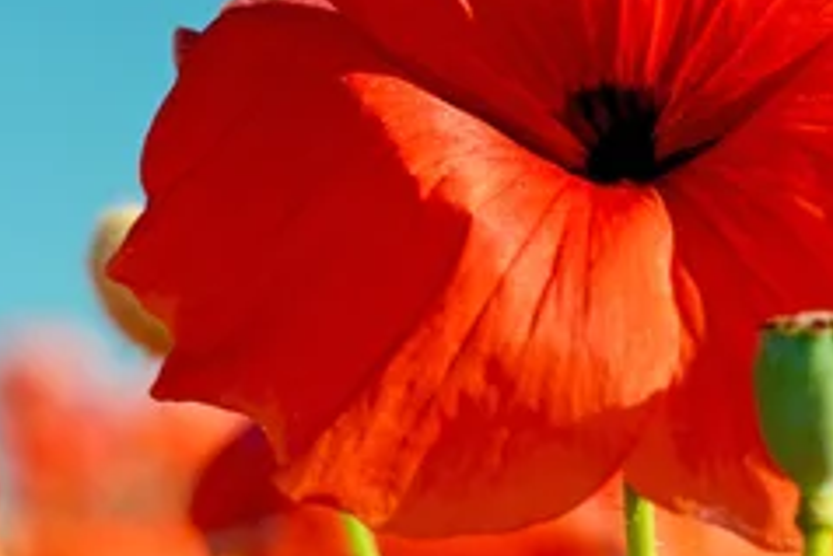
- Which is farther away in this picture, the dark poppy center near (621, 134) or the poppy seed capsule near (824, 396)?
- The dark poppy center is the more distant one.
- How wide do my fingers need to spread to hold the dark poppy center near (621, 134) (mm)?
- My estimate is 10 millimetres.
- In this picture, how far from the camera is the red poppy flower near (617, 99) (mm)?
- It's about 349 millimetres away.
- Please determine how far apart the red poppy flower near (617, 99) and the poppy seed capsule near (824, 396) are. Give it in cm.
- approx 5.7 centimetres
